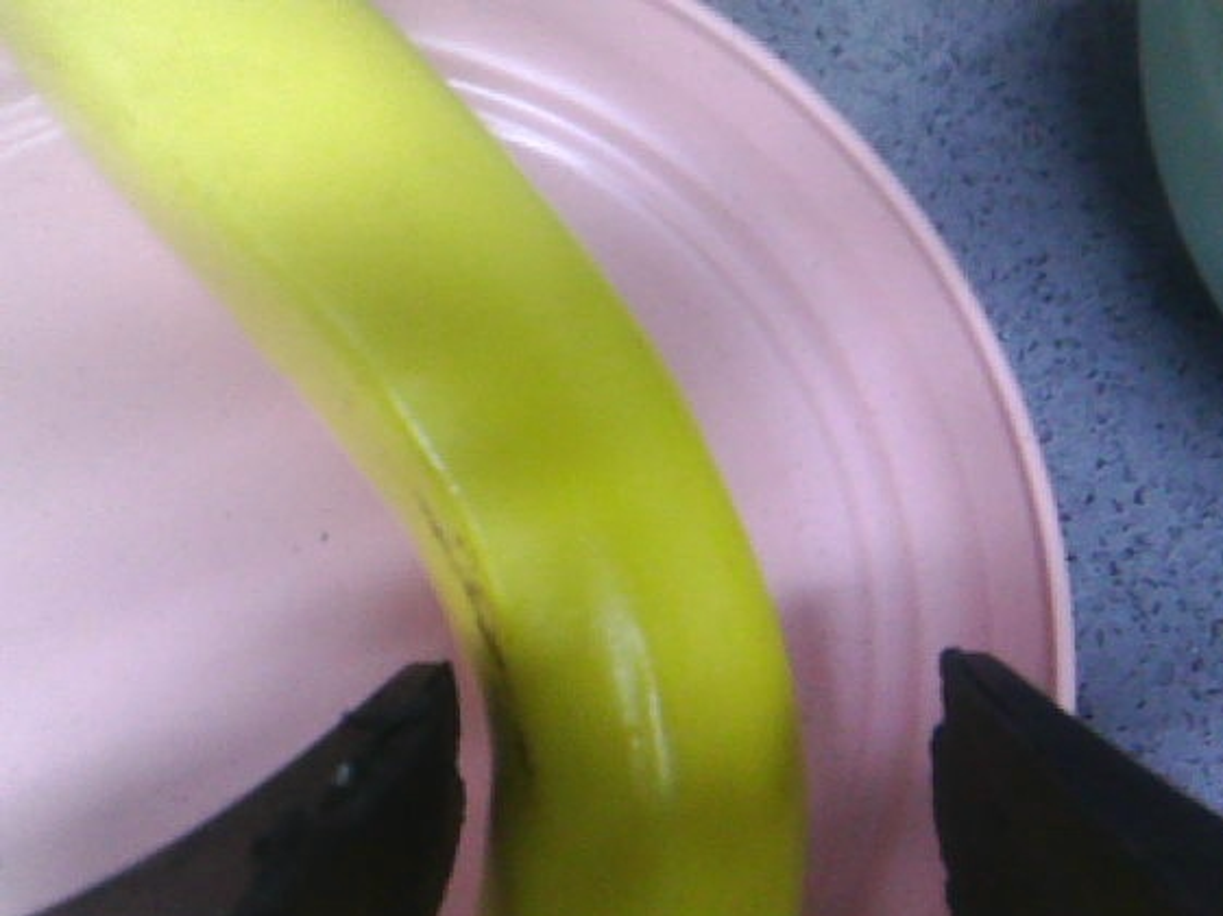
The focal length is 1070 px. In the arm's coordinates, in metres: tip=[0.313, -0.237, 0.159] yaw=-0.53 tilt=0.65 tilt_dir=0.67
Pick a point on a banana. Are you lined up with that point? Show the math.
Banana: at (284, 136)
Going straight down, the gripper lands at: (695, 785)
Offset right in the picture ≈ -0.048 m
Offset up in the picture ≈ 0.061 m
Picture right, in the arm's axes = (cos(yaw), sin(yaw)) = (cos(-0.53), sin(-0.53)) = (0.863, -0.506)
Picture up, in the arm's axes = (-sin(yaw), cos(yaw)) = (0.506, 0.863)
Move = offset right × picture right + offset up × picture up = -0.048 × (0.863, -0.506) + 0.061 × (0.506, 0.863) = (-0.011, 0.077) m
New position = tip + move = (0.313, -0.237) + (-0.011, 0.077) = (0.302, -0.160) m
Length of the move = √((-0.011)² + 0.077²) = 0.078 m
Lined up (within 0.02 m)? 0.078 ≥ 0.02, so no
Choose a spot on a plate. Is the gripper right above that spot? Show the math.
Plate: at (210, 587)
Going straight down, the gripper lands at: (695, 785)
Offset right in the picture ≈ -0.055 m
Offset up in the picture ≈ 0.023 m
Picture right, in the arm's axes = (cos(yaw), sin(yaw)) = (cos(-0.53), sin(-0.53)) = (0.863, -0.506)
Picture up, in the arm's axes = (-sin(yaw), cos(yaw)) = (0.506, 0.863)
Move = offset right × picture right + offset up × picture up = -0.055 × (0.863, -0.506) + 0.023 × (0.506, 0.863) = (-0.036, 0.048) m
New position = tip + move = (0.313, -0.237) + (-0.036, 0.048) = (0.277, -0.189) m
Length of the move = √((-0.036)² + 0.048²) = 0.060 m
Lined up (within 0.02 m)? 0.060 ≥ 0.02, so no
